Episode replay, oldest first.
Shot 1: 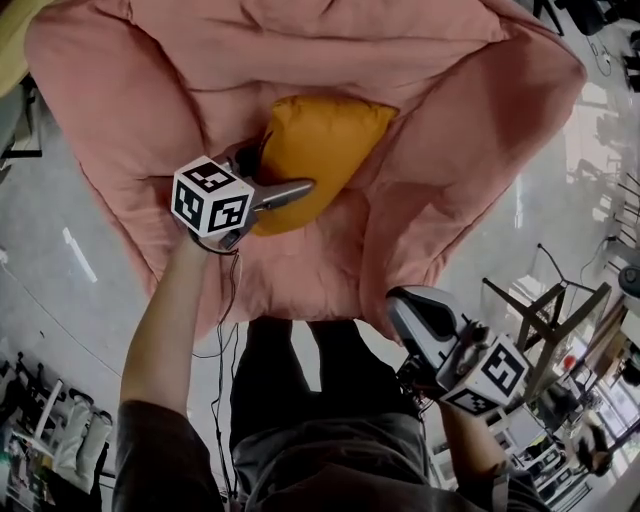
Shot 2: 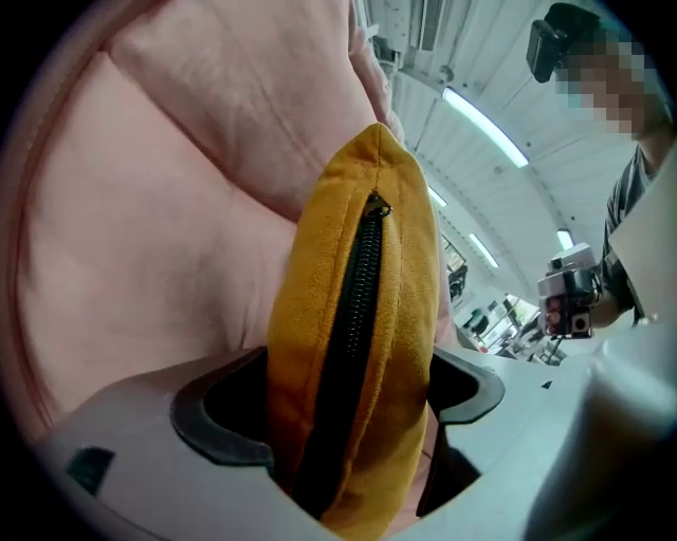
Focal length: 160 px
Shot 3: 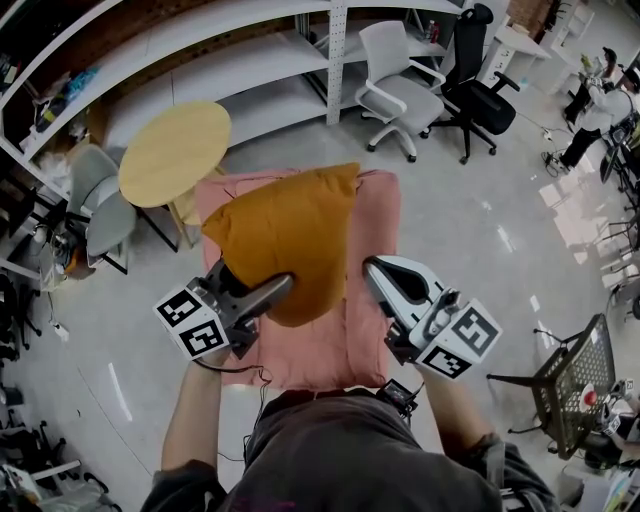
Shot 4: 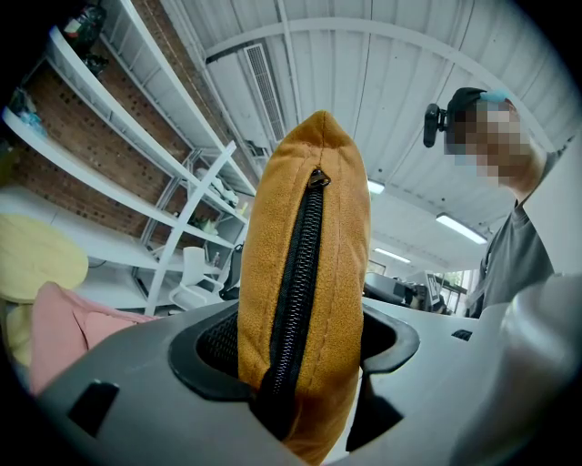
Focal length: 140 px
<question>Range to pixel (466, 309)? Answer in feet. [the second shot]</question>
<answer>15.9 feet</answer>
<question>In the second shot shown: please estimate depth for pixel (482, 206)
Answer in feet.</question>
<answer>8.5 feet</answer>
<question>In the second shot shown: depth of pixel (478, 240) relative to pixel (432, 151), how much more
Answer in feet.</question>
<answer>2.2 feet</answer>
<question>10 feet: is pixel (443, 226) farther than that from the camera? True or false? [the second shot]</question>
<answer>true</answer>
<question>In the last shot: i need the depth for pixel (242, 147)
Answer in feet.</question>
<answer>6.7 feet</answer>
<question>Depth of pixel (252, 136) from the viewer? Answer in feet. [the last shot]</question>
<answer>5.8 feet</answer>
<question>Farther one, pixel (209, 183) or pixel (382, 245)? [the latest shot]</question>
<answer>pixel (382, 245)</answer>
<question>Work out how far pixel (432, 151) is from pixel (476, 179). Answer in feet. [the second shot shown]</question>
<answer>3.4 feet</answer>
